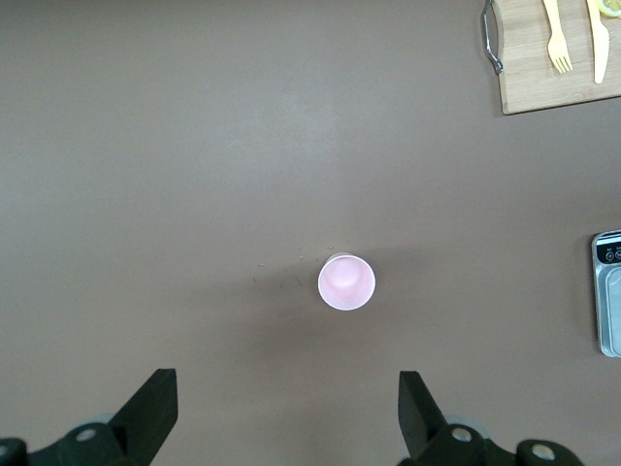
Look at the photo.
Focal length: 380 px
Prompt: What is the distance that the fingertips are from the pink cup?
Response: approx 426 millimeters

